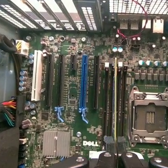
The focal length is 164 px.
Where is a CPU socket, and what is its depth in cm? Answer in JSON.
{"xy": [149, 116], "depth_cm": 28.0}
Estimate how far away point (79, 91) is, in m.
0.288
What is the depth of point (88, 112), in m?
0.286
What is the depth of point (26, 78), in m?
0.290
